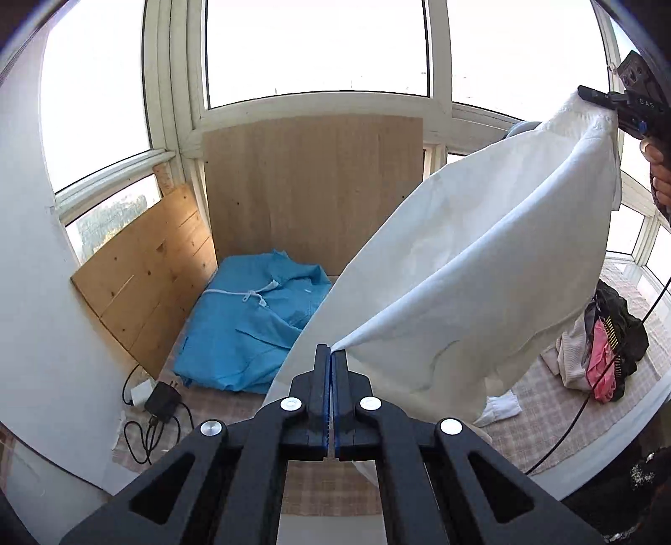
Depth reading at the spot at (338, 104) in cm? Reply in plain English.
It's roughly 55.1 cm from the lens.
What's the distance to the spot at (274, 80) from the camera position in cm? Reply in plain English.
The depth is 53.6 cm.
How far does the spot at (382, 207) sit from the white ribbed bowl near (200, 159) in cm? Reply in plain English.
This photo doesn't show any white ribbed bowl.
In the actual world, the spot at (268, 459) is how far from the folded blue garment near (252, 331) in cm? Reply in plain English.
That's roughly 40.1 cm.
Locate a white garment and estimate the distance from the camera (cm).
(482, 268), 10.3 cm
